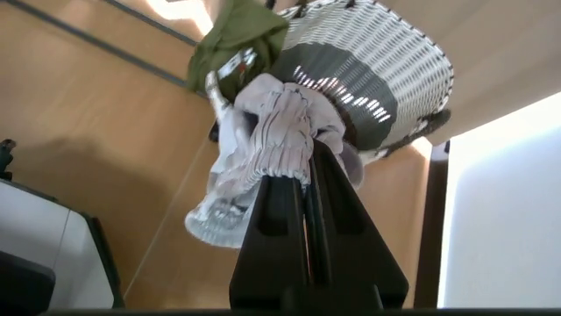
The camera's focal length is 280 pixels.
* **the spot at pixel (485,59) observed depth:** 77.6cm
* **the spot at pixel (113,297) observed depth:** 48.6cm
* **the spot at pixel (111,39) observed depth:** 80.7cm
* **the spot at pixel (354,22) observed depth:** 64.1cm
* **the spot at pixel (259,45) observed depth:** 46.0cm
* **the spot at pixel (502,61) observed depth:** 75.8cm
